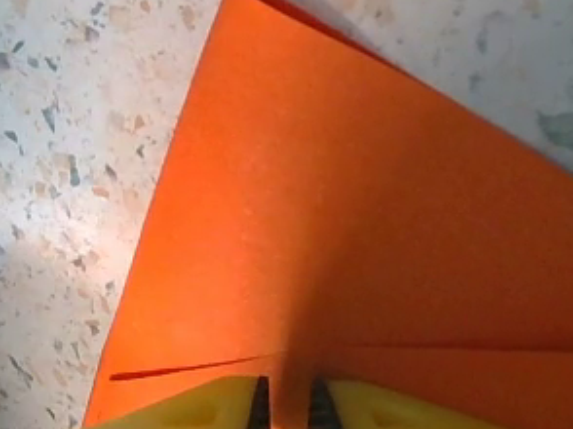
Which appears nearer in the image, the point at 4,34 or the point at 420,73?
the point at 420,73

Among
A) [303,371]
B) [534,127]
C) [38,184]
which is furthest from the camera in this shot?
[38,184]

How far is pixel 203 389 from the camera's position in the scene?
0.087 m

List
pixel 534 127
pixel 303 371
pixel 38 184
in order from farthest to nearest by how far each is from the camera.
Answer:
pixel 38 184
pixel 303 371
pixel 534 127

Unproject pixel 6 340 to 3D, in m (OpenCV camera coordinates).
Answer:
(-0.049, 0.022, 0.136)

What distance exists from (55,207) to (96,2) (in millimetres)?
34

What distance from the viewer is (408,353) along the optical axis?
0.083m

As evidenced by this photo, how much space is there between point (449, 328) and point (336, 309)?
14mm

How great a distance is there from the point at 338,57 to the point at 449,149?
15 millimetres

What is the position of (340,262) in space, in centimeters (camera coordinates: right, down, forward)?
(0.6, 0.5, 8.5)

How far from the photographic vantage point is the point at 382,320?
84 mm

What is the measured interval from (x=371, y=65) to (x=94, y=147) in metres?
0.047

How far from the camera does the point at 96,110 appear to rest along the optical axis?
10.5cm

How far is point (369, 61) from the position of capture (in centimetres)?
7.7

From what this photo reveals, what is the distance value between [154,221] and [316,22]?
3.8 centimetres

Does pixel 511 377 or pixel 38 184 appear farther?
pixel 38 184

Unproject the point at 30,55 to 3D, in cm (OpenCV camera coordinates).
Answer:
(-3.8, -2.3, 11.0)

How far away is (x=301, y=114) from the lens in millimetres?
83

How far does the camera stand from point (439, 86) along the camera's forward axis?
0.075 metres

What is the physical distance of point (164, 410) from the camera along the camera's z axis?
0.081 metres

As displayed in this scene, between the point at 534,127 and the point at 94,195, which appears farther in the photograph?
the point at 94,195

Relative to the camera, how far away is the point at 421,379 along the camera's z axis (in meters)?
0.083

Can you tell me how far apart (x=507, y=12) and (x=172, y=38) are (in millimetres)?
42
